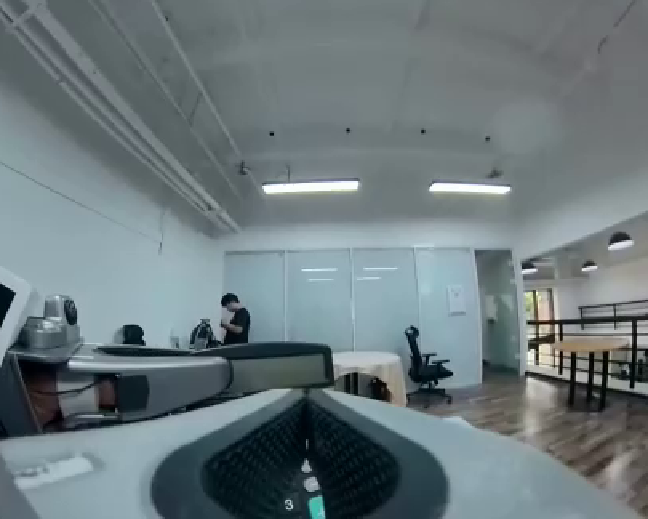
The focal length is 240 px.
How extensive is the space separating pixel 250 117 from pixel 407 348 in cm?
401.9

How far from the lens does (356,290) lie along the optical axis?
12.392 feet

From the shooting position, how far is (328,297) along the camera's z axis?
12.298 feet

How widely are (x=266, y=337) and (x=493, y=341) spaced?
4506mm

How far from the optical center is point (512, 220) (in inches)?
160.47

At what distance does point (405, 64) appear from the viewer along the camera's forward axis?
2111mm

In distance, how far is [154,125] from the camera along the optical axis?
7.114ft

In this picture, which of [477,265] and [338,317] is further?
[477,265]

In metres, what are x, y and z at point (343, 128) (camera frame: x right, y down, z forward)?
(0.277, -1.796, 3.108)

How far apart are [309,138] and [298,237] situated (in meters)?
1.569

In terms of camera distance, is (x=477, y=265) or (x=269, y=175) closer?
(x=269, y=175)

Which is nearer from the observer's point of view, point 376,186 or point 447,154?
point 447,154

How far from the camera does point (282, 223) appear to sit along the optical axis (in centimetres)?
403.8

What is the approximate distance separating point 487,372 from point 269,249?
473.1cm

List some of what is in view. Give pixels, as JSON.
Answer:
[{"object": "keys", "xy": [292, 505]}]

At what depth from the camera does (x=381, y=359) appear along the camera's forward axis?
9.077 feet

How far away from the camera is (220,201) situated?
3.898 m

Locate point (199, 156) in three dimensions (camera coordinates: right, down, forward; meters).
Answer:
(-1.797, -1.525, 3.114)
